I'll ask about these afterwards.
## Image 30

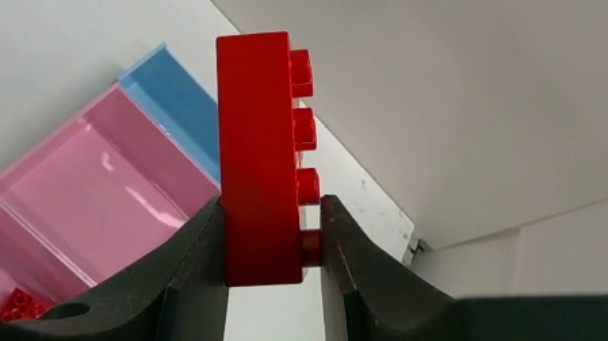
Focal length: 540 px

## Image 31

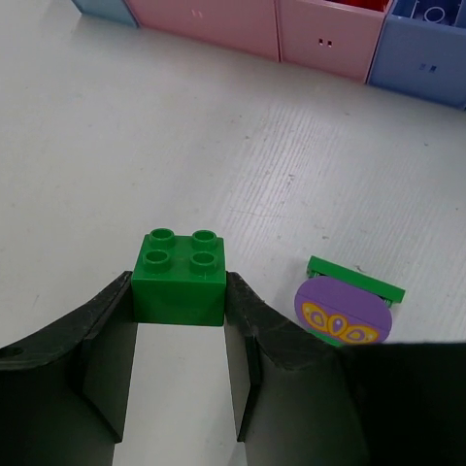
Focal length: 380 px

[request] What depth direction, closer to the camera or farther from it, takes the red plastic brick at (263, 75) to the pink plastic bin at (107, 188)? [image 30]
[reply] farther
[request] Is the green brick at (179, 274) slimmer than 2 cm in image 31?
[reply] No.
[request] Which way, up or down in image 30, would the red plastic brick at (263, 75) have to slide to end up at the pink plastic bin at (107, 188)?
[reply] down
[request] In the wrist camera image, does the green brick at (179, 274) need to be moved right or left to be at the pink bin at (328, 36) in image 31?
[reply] right
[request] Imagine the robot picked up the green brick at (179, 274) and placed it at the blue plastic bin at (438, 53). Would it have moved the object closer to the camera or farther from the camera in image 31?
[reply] farther
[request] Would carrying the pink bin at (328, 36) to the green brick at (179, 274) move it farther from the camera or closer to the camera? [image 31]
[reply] closer
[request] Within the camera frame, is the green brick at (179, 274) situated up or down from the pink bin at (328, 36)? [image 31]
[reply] down
